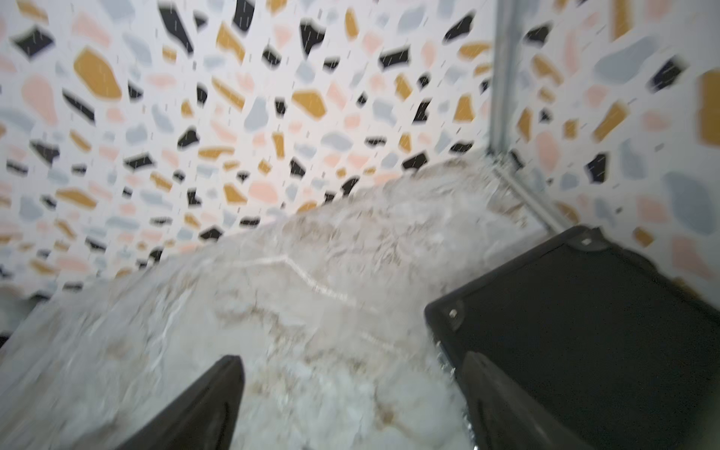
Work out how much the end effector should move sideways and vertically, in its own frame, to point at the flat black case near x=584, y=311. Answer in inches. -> It's 7.9 inches to the right and 2.9 inches down in the gripper's frame.
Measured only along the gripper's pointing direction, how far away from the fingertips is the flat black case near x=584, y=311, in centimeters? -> About 10.5 centimeters along the axis.
